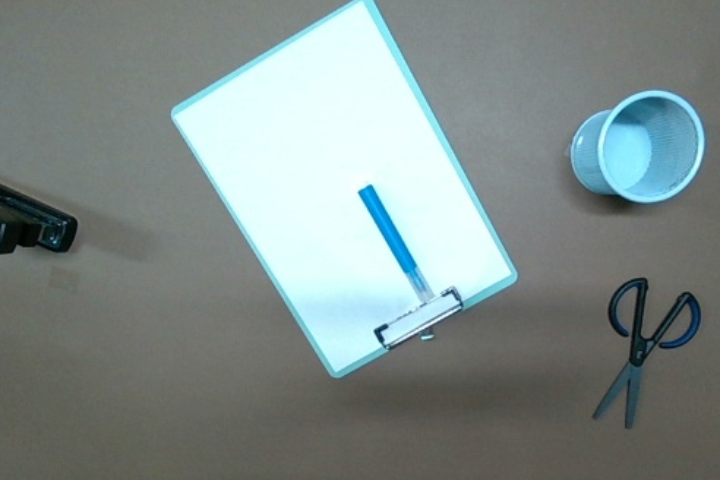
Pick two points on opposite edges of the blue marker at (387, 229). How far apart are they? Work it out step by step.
Physical size ≈ 12.8 cm
Endpoints: (364, 188), (428, 300)
Apparent size = √((428 - 364)² + (300 - 188)²) = 129 px
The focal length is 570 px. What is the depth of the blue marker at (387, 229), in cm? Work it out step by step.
Distance from the camera = focal length · physical size / apparent size = 570 · 12.8 / 129 = 56.6 cm
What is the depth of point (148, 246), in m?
0.565
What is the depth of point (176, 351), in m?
0.587
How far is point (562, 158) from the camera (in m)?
0.560
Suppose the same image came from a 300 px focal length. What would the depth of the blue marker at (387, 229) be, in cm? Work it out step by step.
Distance from the camera = focal length · physical size / apparent size = 300 · 12.8 / 129 = 29.8 cm
